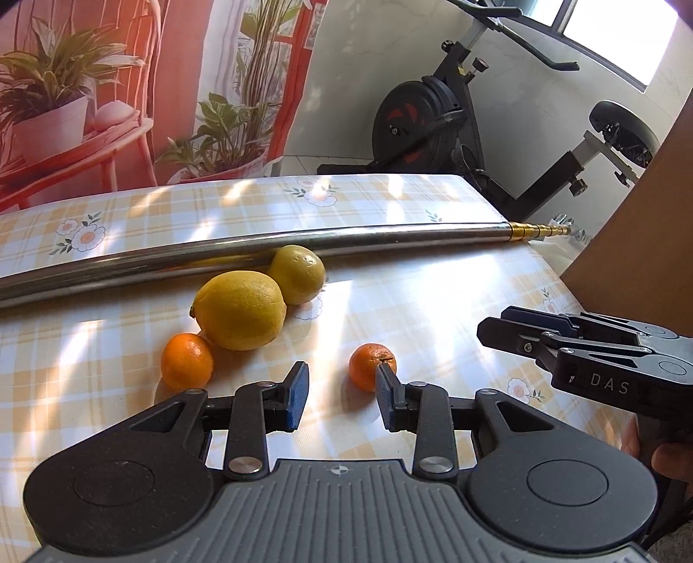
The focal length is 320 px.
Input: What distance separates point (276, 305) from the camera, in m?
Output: Approx. 0.21 m.
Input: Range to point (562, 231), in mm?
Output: Approx. 532 mm.
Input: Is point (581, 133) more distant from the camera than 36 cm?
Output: Yep.
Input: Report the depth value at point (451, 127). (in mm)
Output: Approx. 965 mm.
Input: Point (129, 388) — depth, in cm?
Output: Approx. 18 cm.
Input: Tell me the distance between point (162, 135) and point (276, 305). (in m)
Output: Approx. 0.58 m.
